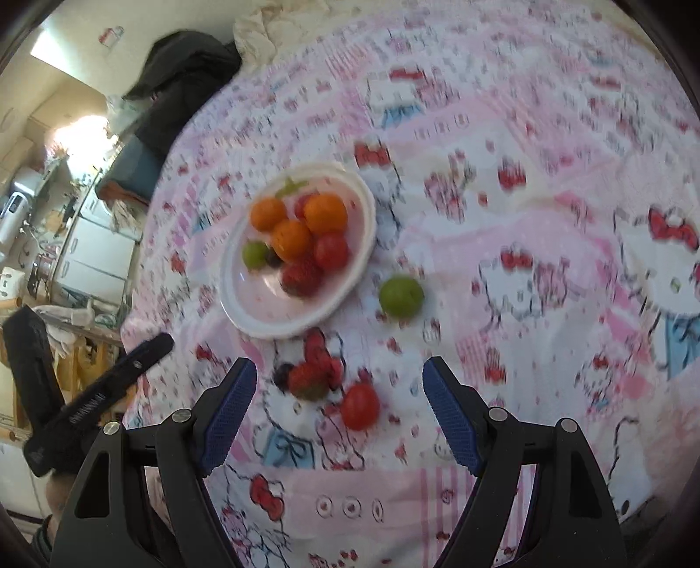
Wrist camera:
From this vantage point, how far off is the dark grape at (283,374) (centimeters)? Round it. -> 22 centimeters.
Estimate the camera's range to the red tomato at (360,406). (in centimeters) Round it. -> 17 centimeters.
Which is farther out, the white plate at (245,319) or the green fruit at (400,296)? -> The white plate.
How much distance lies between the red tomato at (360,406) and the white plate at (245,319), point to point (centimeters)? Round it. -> 15 centimeters.
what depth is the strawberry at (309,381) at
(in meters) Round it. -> 0.20 meters.
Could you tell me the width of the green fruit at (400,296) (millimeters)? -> 33 millimeters.
